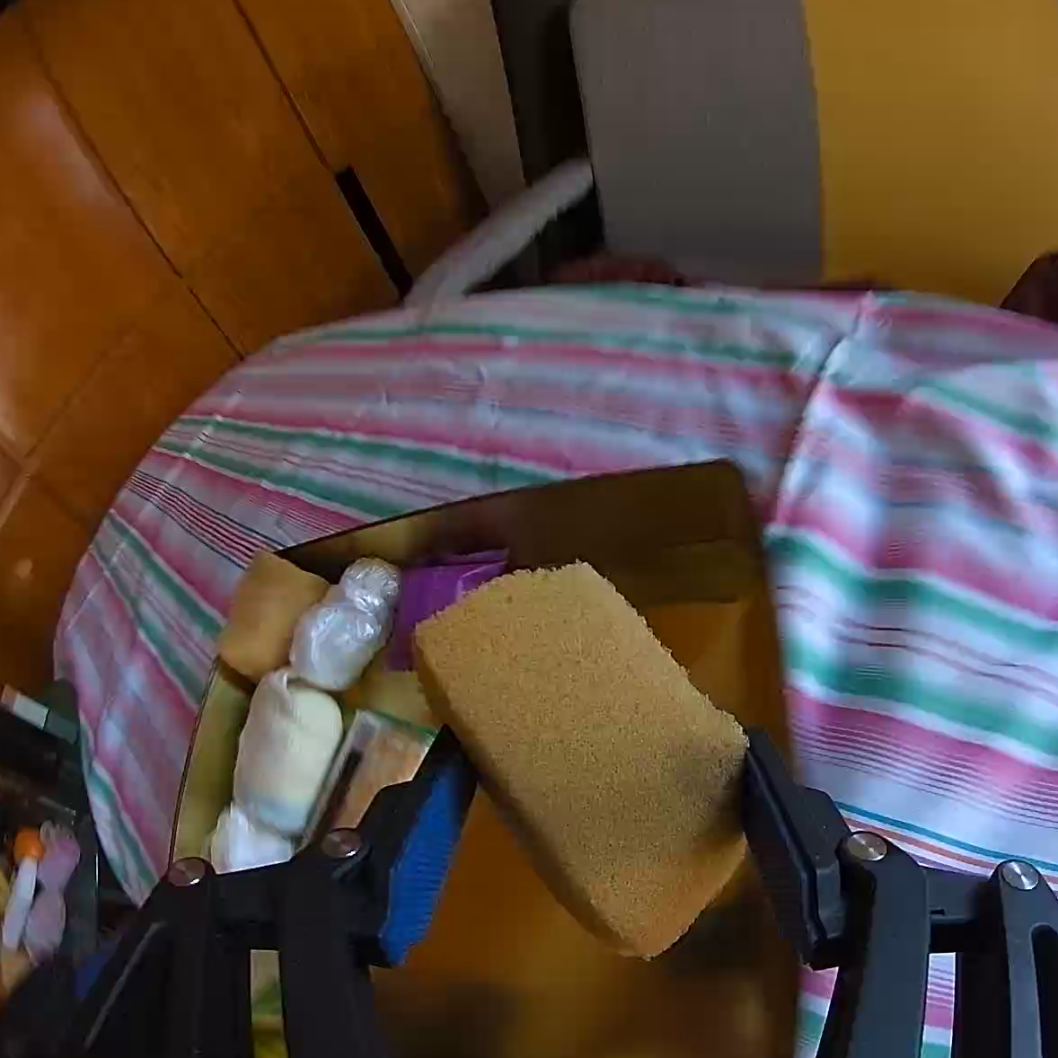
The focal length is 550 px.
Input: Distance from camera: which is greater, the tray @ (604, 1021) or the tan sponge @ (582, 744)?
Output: The tray
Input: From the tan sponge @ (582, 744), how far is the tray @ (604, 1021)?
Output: Approximately 14.2 cm
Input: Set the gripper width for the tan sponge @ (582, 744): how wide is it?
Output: Approximately 4.4 cm
